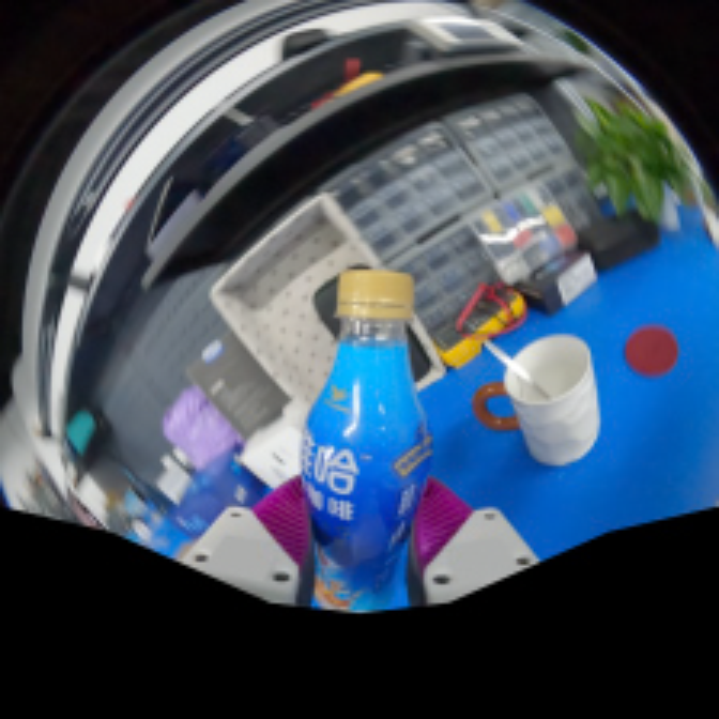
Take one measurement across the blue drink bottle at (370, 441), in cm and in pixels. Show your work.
Actual span ≈ 4.5 cm
Endpoints: (306, 441), (431, 441)
Apparent span = 431 − 306 = 125 px
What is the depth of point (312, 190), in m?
0.559
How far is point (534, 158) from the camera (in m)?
0.369
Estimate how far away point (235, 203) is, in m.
0.405
